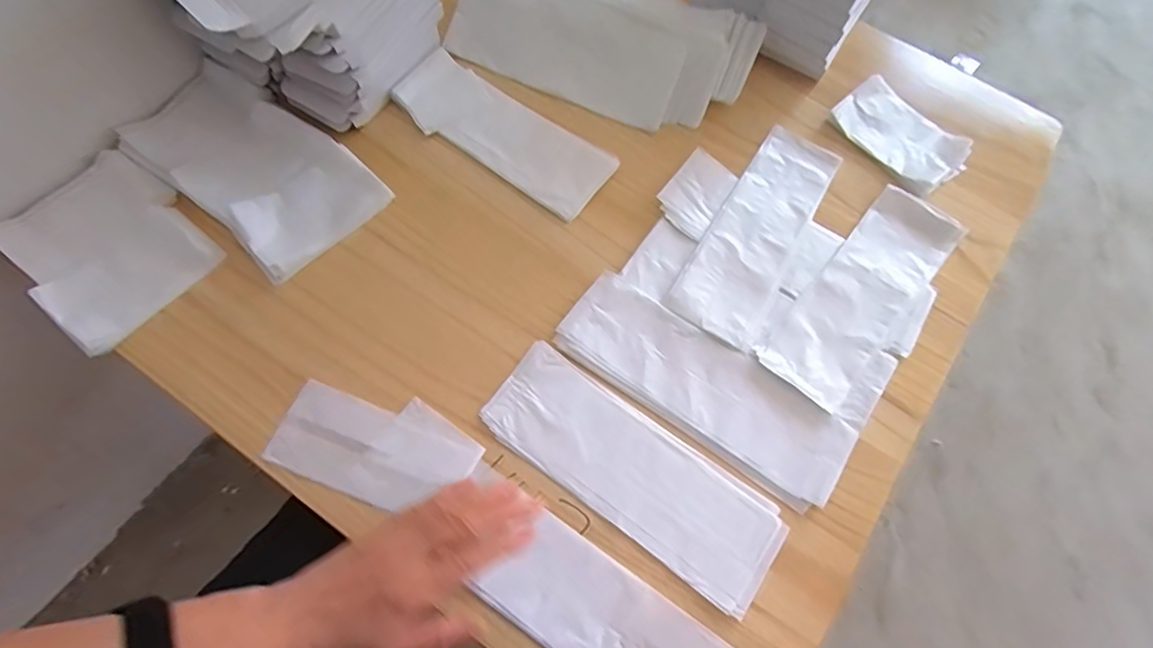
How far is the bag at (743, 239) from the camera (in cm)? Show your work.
Edges: (810, 141), (704, 329)
Actual size ~ 21.0 cm
Apparent size = sqrt((810 - 704)**2 + (329 - 141)**2) = 216 px
Focal length ~ 600 px
Depth = focal length * actual size / apparent size = 600 * 21.0 / 216 = 58.3 cm
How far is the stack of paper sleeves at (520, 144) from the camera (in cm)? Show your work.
Edges: (408, 75), (595, 193)
Actual size ~ 22.6 cm
Apparent size = sqrt((595 - 408)**2 + (193 - 75)**2) = 221 px
Depth = focal length * actual size / apparent size = 600 * 22.6 / 221 = 61.4 cm
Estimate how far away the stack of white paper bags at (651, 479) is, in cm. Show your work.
Edges: (507, 377), (765, 574)
Actual size ~ 26.5 cm
Apparent size = sqrt((765 - 507)**2 + (574 - 377)**2) = 325 px
Depth = focal length * actual size / apparent size = 600 * 26.5 / 325 = 48.9 cm
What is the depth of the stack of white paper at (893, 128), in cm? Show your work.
Edges: (844, 97), (956, 176)
Actual size ~ 14.4 cm
Apparent size = sqrt((956 - 844)**2 + (176 - 97)**2) = 137 px
Depth = focal length * actual size / apparent size = 600 * 14.4 / 137 = 63.1 cm
